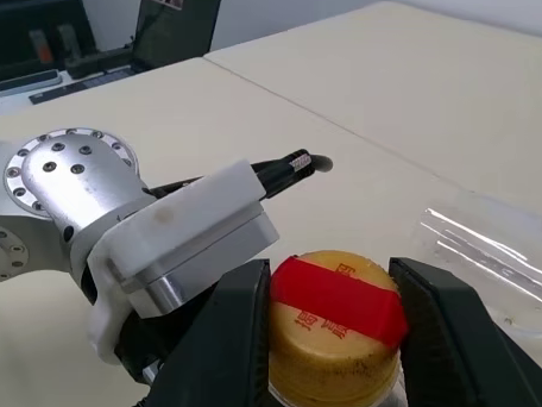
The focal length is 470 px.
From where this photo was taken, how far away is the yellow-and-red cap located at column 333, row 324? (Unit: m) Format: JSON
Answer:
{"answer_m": 0.084}
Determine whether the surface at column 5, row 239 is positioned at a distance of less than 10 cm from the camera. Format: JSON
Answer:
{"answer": false}
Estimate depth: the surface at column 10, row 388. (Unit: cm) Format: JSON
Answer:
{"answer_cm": 26.8}
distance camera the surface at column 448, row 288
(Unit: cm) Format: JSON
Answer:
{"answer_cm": 7.7}
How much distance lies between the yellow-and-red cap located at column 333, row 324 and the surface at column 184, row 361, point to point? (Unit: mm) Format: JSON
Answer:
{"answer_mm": 30}
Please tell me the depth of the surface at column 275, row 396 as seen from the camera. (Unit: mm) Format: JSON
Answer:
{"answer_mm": 93}
